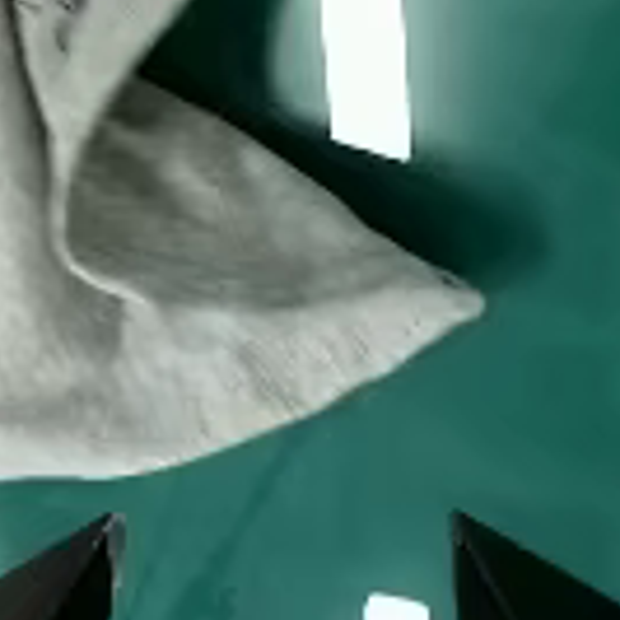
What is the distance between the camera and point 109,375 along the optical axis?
0.29 meters

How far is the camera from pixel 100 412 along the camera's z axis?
291mm

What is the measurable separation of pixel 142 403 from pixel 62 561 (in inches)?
5.78

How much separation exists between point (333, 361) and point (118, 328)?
6.2 centimetres

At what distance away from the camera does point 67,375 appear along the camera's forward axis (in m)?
0.29

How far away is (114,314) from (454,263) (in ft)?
0.30

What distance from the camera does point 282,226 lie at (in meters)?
0.25

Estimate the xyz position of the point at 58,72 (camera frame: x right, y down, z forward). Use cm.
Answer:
(-5.9, -5.6, 25.2)

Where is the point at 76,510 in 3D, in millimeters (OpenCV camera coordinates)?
(-75, 64, 335)

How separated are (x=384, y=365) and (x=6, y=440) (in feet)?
0.39

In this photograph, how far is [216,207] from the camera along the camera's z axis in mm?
255

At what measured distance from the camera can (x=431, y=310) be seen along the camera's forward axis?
24.3 cm

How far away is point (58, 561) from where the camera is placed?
140 millimetres

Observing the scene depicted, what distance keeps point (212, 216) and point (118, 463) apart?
0.08 metres

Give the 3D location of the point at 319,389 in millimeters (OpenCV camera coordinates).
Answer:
(2, 20, 264)

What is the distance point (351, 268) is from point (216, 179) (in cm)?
3.8

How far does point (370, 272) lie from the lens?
246 millimetres

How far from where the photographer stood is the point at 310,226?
24.9cm

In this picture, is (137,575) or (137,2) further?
(137,575)
